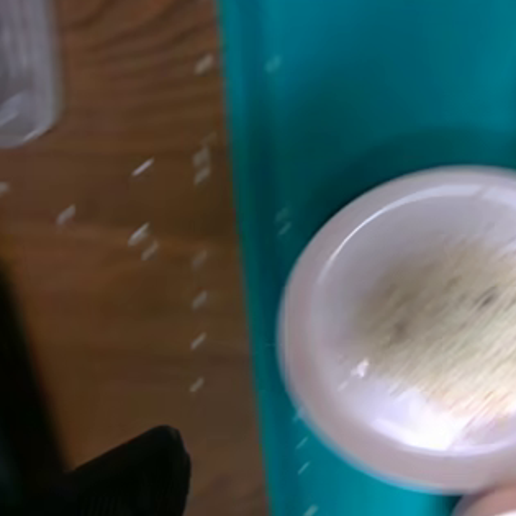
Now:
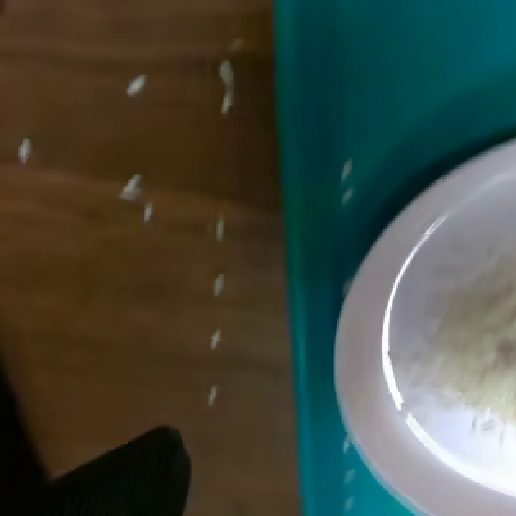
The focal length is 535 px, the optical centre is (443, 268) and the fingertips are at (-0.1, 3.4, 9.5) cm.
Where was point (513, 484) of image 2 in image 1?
[423, 436]
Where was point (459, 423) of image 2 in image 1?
[377, 389]
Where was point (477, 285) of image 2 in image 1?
[373, 285]
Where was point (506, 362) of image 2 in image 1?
[400, 338]
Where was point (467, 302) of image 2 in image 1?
[368, 297]
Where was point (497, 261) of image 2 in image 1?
[385, 267]
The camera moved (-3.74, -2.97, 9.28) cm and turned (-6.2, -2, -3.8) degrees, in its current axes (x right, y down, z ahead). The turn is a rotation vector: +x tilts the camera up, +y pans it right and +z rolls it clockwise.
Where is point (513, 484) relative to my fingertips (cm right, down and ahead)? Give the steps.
In image 1: (423, 436)
Lens distortion: small
Without the rotation = (423, 436) rotated by (6.2, 2, 3.8) degrees = (433, 373)
Shift in y = 373 - 484 = -111 px
Pixels from centre = 373 - 268 = 105 px
Depth = (focal length * move down - pixels from centre * move ahead) / shift = (535 * (-2.97) - 105 * 9.28) / (-111) = (-1588.95 - 974.4) / (-111) = -2563.35 / (-111) = 23.1 cm
Right of the camera = (x - centre x) * depth / focal length = (513 - 443) * 23.1 / 535 = 3.0 cm
Down from the camera = (y - centre y) * depth / focal length = (484 - 268) * 23.1 / 535 = 9.3 cm
Offset = (right, down, depth) - fingertips = (3.0, 9.3, 23.1) - (-0.1, 3.4, 9.5) = (3.1, 5.9, 13.6) cm
If I closed now, would that point be between the fingertips? no
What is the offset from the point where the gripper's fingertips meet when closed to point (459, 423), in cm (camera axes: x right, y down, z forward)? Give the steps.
In image 1: (377, 389)
Lens distortion: small
Without the rotation = (377, 389) rotated by (6.2, 2, 3.8) degrees = (391, 325)
Shift in y = 325 - 423 = -98 px
Pixels from centre = 325 - 268 = 57 px
Depth = (focal length * move down - pixels from centre * move ahead) / shift = (535 * (-2.97) - 57 * 9.28) / (-98) = (-1588.95 - 528.96) / (-98) = -2117.91 / (-98) = 21.6 cm
Right of the camera = (x - centre x) * depth / focal length = (459 - 443) * 21.6 / 535 = 0.6 cm
Down from the camera = (y - centre y) * depth / focal length = (423 - 268) * 21.6 / 535 = 6.3 cm
Offset = (right, down, depth) - fingertips = (0.6, 6.3, 21.6) - (-0.1, 3.4, 9.5) = (0.7, 2.9, 12.1) cm
If I closed now, would that point be between the fingertips? no
